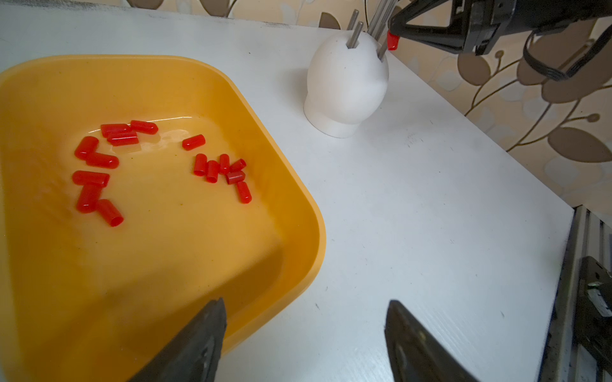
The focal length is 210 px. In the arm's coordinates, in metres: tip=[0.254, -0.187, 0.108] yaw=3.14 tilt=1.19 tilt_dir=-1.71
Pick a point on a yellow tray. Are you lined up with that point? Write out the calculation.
Yellow tray: at (103, 289)
Spot straight below the gripper: (266, 340)
Offset right in the picture ~ -0.120 m
Offset up in the picture ~ 0.024 m
Picture right, in the arm's axes = (cos(yaw), sin(yaw)) = (cos(3.14), sin(3.14)) = (-1.000, 0.002)
Picture up, in the arm's axes = (-sin(yaw), cos(yaw)) = (-0.002, -1.000)
Move = offset right * picture right + offset up * picture up = -0.120 * (-1.000, 0.002) + 0.024 * (-0.002, -1.000) = (0.120, -0.024) m
Goal = tip + move = (0.254, -0.187) + (0.120, -0.024) = (0.374, -0.211) m
Distance to move = sqrt(0.120**2 + (-0.024)**2) = 0.122 m
Lined up (within 0.02 m)? 0.122 >= 0.02, so no
